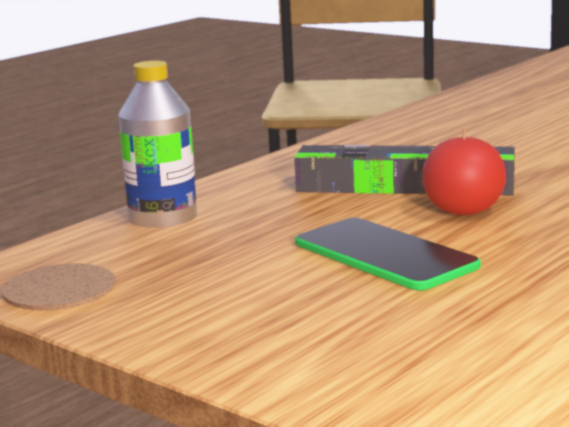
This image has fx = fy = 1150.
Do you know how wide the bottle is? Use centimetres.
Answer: About 6.4 cm
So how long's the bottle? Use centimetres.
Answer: About 15.3 cm
